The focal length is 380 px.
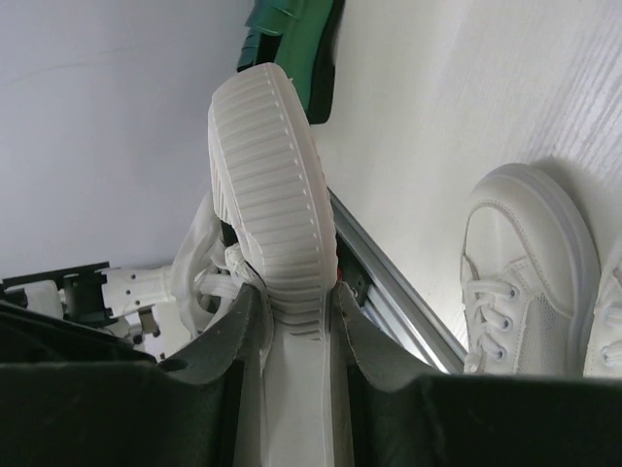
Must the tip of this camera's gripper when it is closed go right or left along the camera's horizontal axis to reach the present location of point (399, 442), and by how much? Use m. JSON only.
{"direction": "right", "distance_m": 0.016}

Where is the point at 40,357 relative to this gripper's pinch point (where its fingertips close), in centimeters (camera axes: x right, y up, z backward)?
(-11.6, -3.3, -1.8)

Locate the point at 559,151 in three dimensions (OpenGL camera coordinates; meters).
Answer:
(0.164, 0.056, -0.248)

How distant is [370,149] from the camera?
45.6cm

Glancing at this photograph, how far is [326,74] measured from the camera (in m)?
0.49

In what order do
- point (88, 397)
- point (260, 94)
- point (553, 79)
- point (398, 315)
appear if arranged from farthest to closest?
1. point (398, 315)
2. point (553, 79)
3. point (260, 94)
4. point (88, 397)

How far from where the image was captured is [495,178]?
256mm

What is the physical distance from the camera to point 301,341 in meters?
0.14

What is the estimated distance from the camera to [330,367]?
0.439 feet

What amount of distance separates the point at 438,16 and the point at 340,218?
297 millimetres

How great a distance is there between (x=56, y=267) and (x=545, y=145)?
83.7 cm

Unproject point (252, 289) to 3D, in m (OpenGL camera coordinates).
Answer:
(-0.020, -0.018, -0.129)

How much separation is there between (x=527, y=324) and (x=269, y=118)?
199 millimetres

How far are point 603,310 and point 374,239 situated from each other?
307 mm

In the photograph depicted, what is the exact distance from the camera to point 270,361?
5.34 inches

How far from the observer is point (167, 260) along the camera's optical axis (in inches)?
33.60

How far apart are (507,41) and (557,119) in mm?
69

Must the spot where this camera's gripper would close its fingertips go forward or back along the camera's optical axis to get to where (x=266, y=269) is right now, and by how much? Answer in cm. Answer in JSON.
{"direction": "back", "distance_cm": 1.9}

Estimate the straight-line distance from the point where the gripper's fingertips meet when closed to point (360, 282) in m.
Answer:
0.39

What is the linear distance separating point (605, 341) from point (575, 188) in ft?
0.34

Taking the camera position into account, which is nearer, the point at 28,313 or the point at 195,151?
the point at 28,313

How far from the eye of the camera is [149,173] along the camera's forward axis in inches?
27.85

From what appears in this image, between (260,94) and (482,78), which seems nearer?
(260,94)

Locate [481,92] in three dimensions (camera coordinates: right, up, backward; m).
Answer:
(0.134, 0.112, -0.296)

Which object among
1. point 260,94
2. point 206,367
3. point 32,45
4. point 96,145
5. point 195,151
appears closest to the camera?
point 206,367

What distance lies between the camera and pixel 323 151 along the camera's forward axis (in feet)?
1.90
